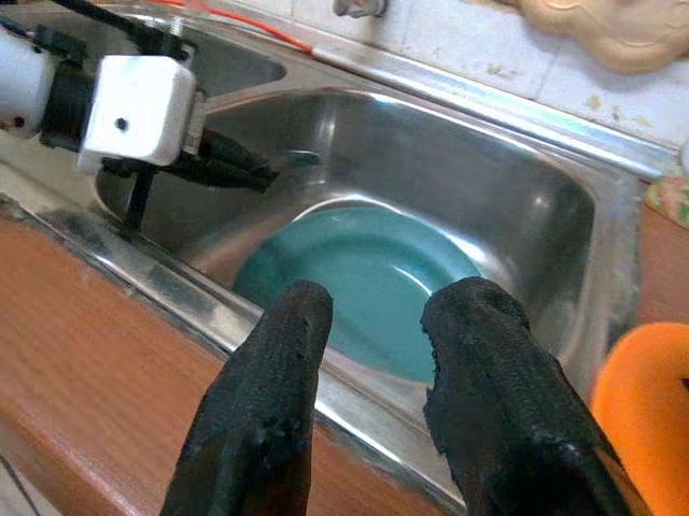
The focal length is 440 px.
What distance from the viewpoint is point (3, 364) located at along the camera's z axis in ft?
0.586

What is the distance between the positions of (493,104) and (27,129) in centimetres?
47.2

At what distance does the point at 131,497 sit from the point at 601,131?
54.3 cm

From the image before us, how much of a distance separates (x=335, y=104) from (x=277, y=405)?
501 millimetres

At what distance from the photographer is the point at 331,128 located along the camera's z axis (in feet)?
1.741

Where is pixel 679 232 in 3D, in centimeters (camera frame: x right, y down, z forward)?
(29.8, -2.0, 38.2)

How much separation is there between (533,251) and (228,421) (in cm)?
44.6

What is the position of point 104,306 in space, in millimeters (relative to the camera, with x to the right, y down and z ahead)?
(-117, 25, 211)

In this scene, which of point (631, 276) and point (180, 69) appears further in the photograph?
point (631, 276)

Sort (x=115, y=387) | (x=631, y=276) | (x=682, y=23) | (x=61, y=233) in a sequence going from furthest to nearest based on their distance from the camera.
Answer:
(x=682, y=23) > (x=631, y=276) > (x=61, y=233) > (x=115, y=387)

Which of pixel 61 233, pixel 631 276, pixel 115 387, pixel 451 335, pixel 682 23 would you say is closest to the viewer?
pixel 451 335

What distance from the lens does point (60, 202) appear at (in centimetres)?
26.6

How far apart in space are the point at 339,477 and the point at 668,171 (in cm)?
41.3

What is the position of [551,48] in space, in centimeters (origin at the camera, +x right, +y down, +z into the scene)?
(23.8, -23.7, 49.2)

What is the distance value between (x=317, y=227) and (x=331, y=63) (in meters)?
0.291

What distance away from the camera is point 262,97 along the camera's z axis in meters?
0.464

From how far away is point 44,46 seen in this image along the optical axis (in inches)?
8.23

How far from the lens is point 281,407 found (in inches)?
2.46

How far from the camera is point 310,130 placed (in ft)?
1.715

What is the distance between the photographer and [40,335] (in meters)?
0.192

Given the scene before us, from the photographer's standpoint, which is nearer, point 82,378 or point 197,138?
point 82,378

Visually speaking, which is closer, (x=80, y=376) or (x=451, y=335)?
(x=451, y=335)

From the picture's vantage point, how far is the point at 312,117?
51.7 cm
